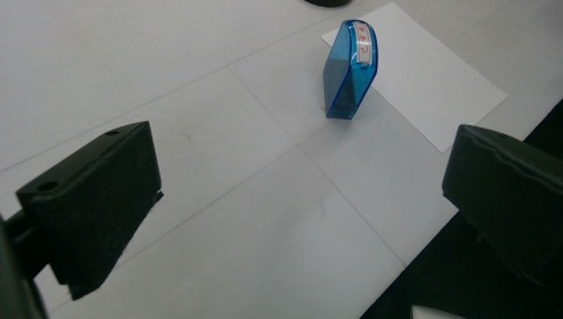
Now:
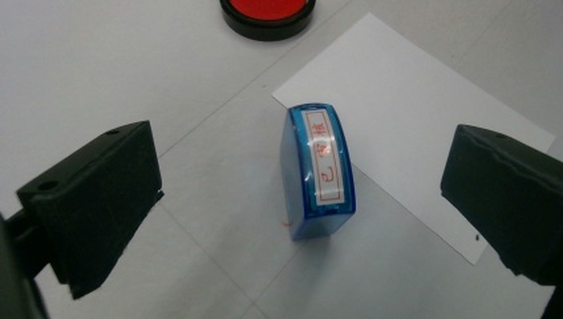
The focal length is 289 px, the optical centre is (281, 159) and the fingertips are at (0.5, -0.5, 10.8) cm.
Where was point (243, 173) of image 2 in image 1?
[298, 76]
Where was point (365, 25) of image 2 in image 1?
[389, 9]
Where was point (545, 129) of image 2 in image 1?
[502, 90]
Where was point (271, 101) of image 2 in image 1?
[320, 41]
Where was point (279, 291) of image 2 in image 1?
[315, 142]
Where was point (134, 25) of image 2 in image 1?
out of view
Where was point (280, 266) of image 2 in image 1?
[317, 129]
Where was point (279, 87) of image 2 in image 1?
[327, 33]
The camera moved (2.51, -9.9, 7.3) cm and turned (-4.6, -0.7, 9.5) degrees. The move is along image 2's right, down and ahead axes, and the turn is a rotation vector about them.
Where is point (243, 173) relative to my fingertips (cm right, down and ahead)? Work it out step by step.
Same point in image 1: (298, 76)
Lens distortion: small
Without the rotation = (298, 76) rotated by (4.6, 0.7, -9.5) degrees = (286, 48)
Parallax in y = 48 - 173 = -125 px
Pixels from centre = 48 - 159 = -111 px
Depth = (focal length × move down - pixels from centre × move ahead) / parallax = (289 × (-9.9) - (-111) × 7.3) / (-125) = (-2861.1 - (-810.3)) / (-125) = -2050.8 / (-125) = 16.4 cm
Right of the camera = (x - centre x) × depth / focal length = (243 - 281) × 16.4 / 289 = -2.2 cm
Down from the camera = (y - centre y) × depth / focal length = (173 - 159) × 16.4 / 289 = 0.8 cm
From the fingertips = (right, down, depth) - fingertips = (-2.2, 0.8, 16.4) - (0.5, -0.5, 10.8) = (-2.7, 1.3, 5.6) cm
Is that point where the fingertips would close? no
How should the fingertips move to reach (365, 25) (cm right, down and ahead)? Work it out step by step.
Same point in image 1: (389, 9)
Lens distortion: small
Without the rotation = (389, 9) rotated by (4.6, 0.7, -9.5) degrees = (369, -40)
Parallax in y = -40 - 25 = -65 px
Pixels from centre = -40 - 159 = -199 px
Depth = (focal length × move down - pixels from centre × move ahead) / parallax = (289 × (-9.9) - (-199) × 7.3) / (-65) = (-2861.1 - (-1452.7)) / (-65) = -1408.4 / (-65) = 21.7 cm
Right of the camera = (x - centre x) × depth / focal length = (365 - 281) × 21.7 / 289 = 6.3 cm
Down from the camera = (y - centre y) × depth / focal length = (25 - 159) × 21.7 / 289 = -10.1 cm
From the fingertips = (right, down, depth) - fingertips = (6.3, -10.1, 21.7) - (0.5, -0.5, 10.8) = (5.8, -9.6, 10.9) cm
Is that point where the fingertips would close? no
